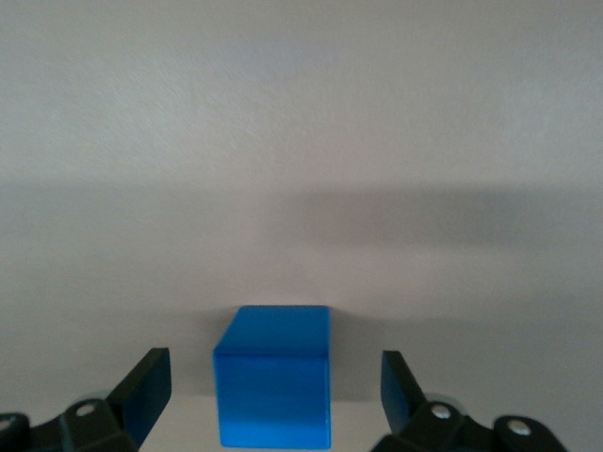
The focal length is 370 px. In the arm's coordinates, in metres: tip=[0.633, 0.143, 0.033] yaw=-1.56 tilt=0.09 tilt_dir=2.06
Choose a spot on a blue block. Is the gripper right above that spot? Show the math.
Blue block: pixel (274, 375)
Spot straight below the gripper: (279, 360)
Gap right in the image ≈ 0.001 m
Gap up in the image ≈ 0.003 m
Image right, in the arm's axes = (cos(yaw), sin(yaw)) = (cos(-1.56), sin(-1.56)) = (0.011, -1.000)
Image up, in the arm's axes = (-sin(yaw), cos(yaw)) = (1.000, 0.011)
Move = gap right × image right + gap up × image up = 0.001 × (0.011, -1.000) + 0.003 × (1.000, 0.011) = (0.003, -0.001) m
Goal = tip + move = (0.633, 0.143) + (0.003, -0.001) = (0.636, 0.142) m
Length of the move = √(0.003² + (-0.001)²) = 0.003 m
Lined up (within 0.02 m)? 0.003 < 0.02, so yes
